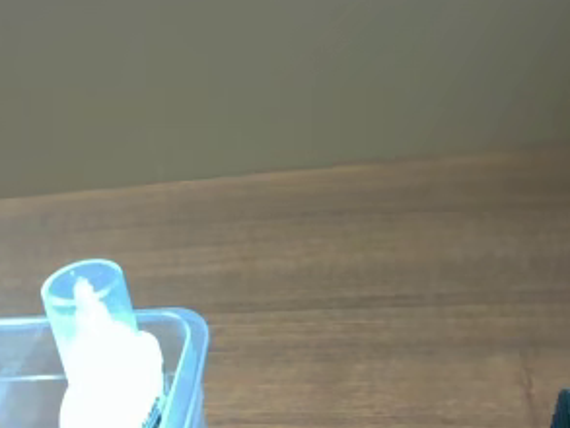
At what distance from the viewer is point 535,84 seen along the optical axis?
1.754 ft

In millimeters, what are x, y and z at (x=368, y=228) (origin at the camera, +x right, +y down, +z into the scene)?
(66, 11, 510)

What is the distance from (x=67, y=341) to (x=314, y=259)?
270mm

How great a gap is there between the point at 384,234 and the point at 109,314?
30.0 cm

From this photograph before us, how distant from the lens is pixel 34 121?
61.8cm

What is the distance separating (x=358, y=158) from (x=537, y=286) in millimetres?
223

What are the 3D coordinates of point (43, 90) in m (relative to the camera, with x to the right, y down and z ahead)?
(-0.234, -0.120, 0.598)

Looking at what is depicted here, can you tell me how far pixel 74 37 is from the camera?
22.31 inches

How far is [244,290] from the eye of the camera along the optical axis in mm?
456

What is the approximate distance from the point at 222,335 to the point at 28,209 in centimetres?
32.4

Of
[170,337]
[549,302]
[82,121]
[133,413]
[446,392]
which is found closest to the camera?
[133,413]

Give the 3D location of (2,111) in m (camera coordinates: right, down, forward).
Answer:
(-0.282, -0.102, 0.616)

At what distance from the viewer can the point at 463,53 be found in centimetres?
52.9

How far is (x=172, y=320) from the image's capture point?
0.27 m

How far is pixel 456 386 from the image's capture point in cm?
35.0

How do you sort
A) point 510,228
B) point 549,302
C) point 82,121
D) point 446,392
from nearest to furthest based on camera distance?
point 446,392, point 549,302, point 510,228, point 82,121

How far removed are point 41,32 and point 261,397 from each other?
40.1cm

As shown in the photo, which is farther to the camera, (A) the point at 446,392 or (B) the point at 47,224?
(B) the point at 47,224

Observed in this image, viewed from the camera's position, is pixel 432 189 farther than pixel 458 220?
Yes

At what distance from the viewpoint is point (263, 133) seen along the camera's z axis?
59.0 centimetres

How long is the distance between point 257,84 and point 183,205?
13.2 centimetres

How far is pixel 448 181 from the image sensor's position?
559 mm

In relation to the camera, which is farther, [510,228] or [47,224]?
[47,224]
